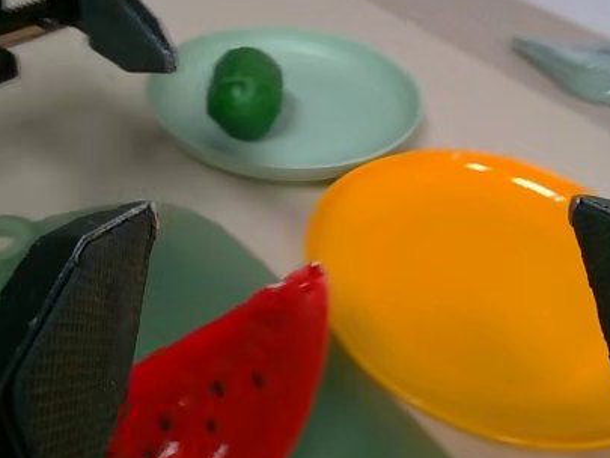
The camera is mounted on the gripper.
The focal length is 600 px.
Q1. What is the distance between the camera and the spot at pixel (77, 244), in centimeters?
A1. It's about 7.3 centimeters away.

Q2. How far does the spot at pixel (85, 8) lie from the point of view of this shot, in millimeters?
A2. Somewhere near 236 millimeters.

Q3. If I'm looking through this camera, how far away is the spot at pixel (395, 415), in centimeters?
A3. Roughly 26.1 centimeters.

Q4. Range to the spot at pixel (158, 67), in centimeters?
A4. Close to 22.9 centimeters.

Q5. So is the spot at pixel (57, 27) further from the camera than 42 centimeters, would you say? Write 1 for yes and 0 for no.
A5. 0

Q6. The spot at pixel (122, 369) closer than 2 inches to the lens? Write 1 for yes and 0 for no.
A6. 0

